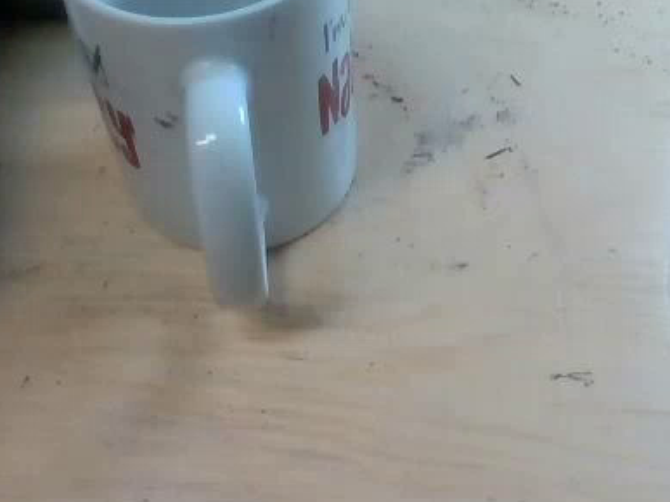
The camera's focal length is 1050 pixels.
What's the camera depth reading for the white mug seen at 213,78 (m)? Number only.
0.278
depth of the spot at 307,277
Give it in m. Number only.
0.339
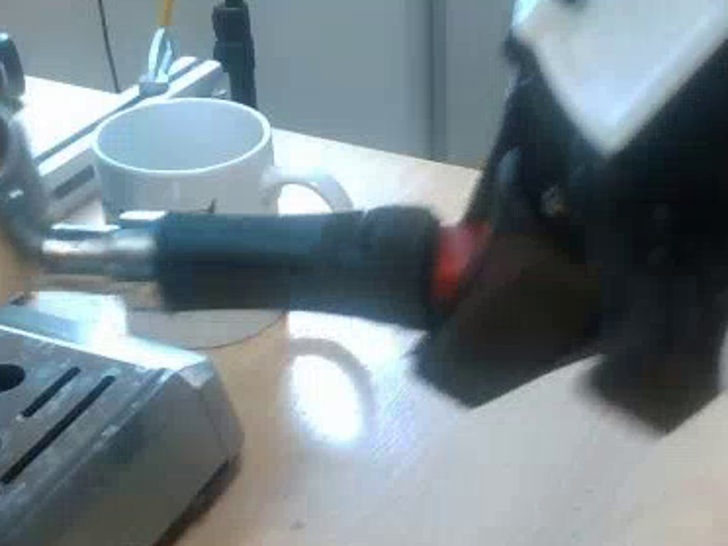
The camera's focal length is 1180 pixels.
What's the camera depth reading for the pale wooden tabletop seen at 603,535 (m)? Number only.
0.456
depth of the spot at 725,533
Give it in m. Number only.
0.454
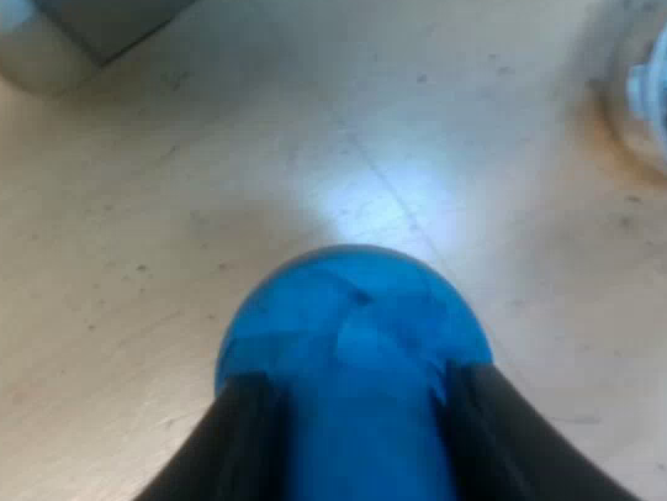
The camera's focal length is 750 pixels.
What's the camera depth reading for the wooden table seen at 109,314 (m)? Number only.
0.216
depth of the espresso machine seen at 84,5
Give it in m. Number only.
0.168
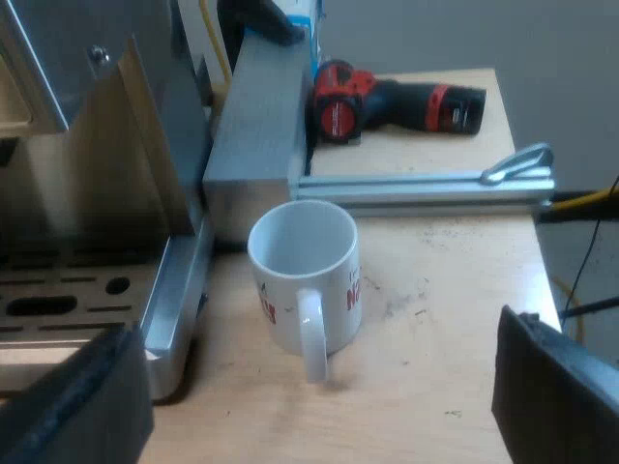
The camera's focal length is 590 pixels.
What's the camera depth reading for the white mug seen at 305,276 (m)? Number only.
0.403
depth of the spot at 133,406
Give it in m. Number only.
0.099
